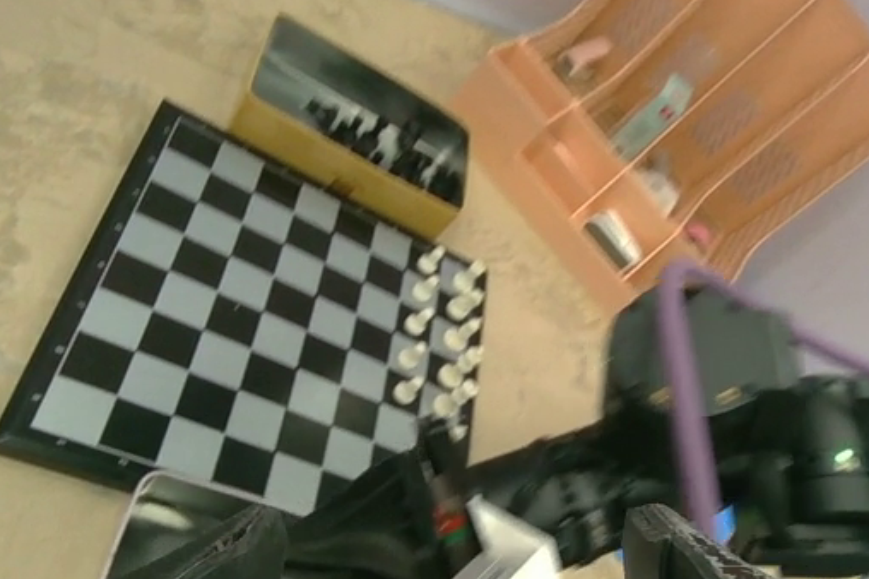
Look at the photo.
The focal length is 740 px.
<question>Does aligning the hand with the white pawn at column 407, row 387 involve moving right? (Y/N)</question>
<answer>N</answer>
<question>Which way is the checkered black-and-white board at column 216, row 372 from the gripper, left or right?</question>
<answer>Left</answer>
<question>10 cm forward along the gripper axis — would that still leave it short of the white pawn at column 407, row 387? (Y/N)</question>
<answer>Y</answer>
